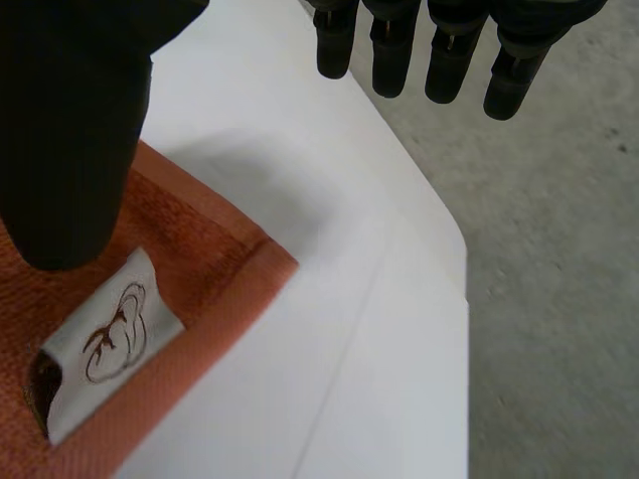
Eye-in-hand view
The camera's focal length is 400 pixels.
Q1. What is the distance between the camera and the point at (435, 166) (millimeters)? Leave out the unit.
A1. 559

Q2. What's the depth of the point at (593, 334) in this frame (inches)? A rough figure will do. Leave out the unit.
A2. 23

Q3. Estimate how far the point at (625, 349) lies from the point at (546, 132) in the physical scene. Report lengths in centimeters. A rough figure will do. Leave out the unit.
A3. 35

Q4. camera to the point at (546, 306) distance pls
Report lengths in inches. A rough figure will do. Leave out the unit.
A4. 24

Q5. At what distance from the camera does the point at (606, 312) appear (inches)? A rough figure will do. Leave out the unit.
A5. 22

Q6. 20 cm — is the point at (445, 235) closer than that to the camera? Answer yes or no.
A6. No

